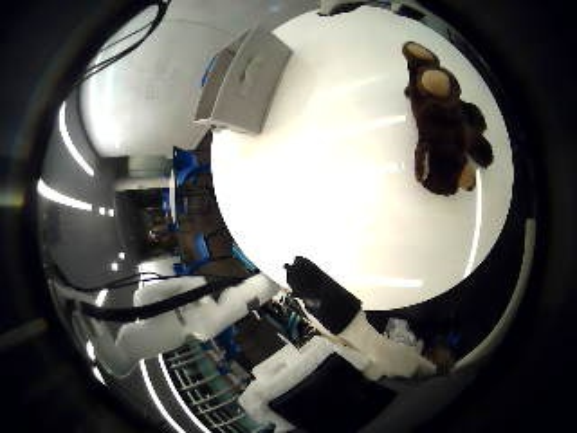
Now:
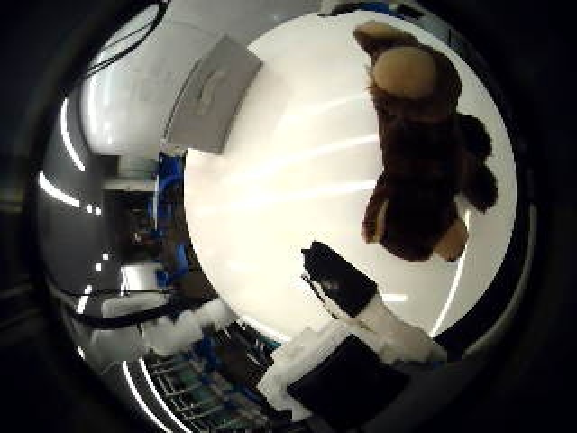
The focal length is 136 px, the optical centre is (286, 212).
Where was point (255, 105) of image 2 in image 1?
[294, 88]
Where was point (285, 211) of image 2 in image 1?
[340, 175]
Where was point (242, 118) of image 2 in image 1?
[281, 99]
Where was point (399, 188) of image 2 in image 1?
[433, 145]
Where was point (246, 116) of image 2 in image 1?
[285, 97]
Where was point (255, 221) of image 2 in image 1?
[308, 187]
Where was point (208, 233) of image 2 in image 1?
[248, 209]
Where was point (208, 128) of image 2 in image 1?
[250, 108]
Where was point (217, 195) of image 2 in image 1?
[259, 171]
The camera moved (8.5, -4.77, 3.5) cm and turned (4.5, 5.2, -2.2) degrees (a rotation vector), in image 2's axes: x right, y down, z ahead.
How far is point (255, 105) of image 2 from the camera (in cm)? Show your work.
Match in image 1: (294, 88)
Lens distortion: too large to triangulate
Estimated depth ≈ 27.7 cm
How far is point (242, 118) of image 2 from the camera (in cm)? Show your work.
Match in image 1: (281, 99)
Lens distortion: too large to triangulate
Estimated depth ≈ 30.5 cm
